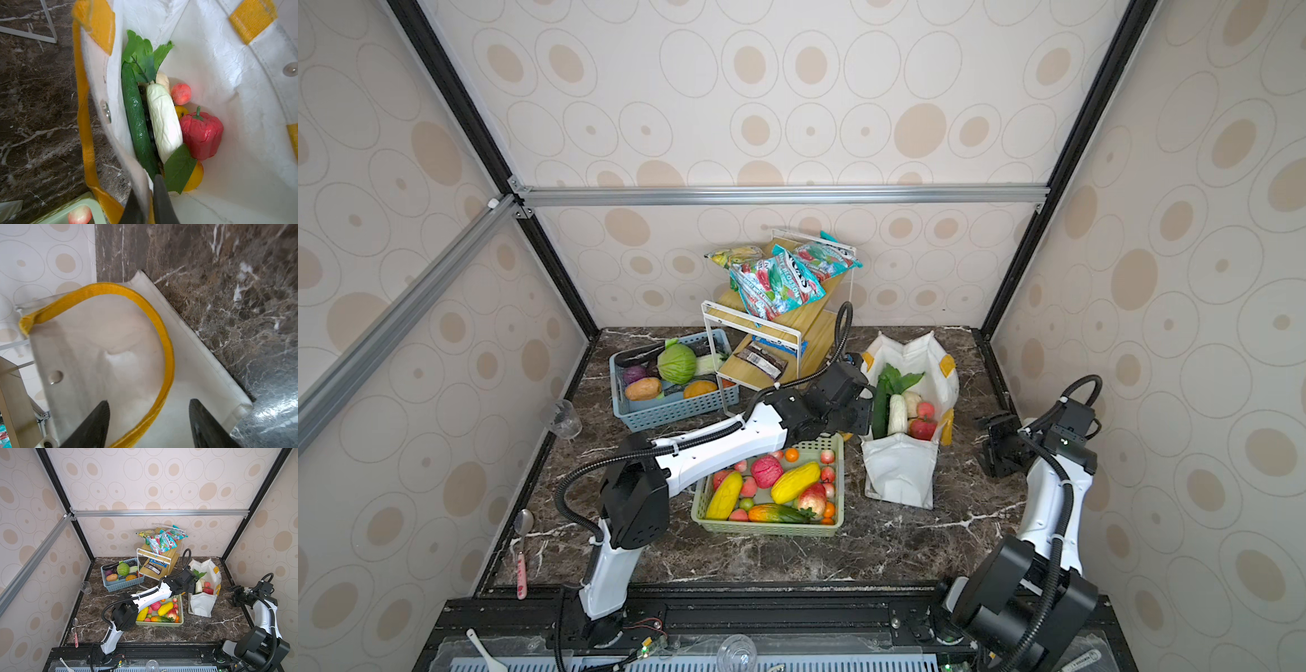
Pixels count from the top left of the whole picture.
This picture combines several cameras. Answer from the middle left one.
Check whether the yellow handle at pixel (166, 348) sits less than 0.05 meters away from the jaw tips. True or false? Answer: False.
